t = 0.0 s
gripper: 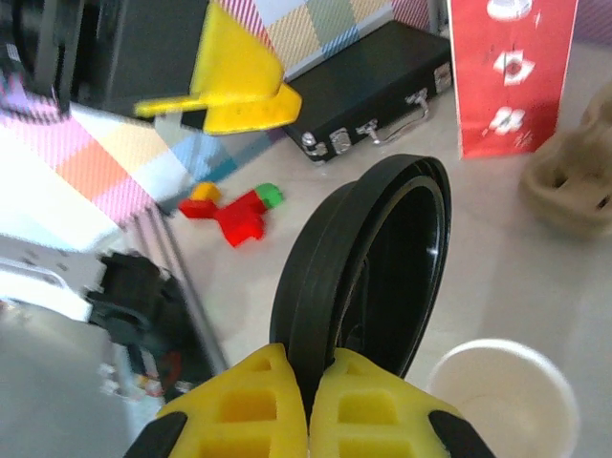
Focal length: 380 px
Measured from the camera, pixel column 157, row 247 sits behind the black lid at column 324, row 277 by 57.0 centimeters.
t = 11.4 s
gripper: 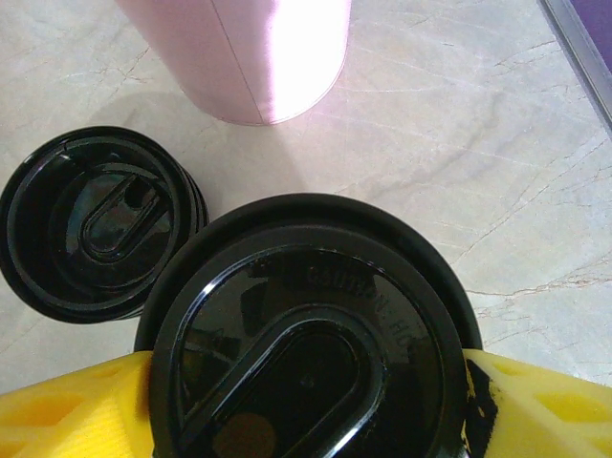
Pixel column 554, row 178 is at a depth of 20.4 centimeters.
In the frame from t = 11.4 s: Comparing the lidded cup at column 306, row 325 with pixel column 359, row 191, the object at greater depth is pixel column 359, row 191.
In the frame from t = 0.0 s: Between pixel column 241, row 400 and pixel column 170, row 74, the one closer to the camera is pixel column 241, row 400.
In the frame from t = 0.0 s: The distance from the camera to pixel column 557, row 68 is 39.6 centimeters.
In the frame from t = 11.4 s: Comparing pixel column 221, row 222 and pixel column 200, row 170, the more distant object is pixel column 200, row 170.
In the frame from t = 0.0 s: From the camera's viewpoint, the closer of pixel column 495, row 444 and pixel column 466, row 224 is pixel column 495, row 444.
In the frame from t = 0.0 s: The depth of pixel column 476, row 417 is 33.6 centimeters.
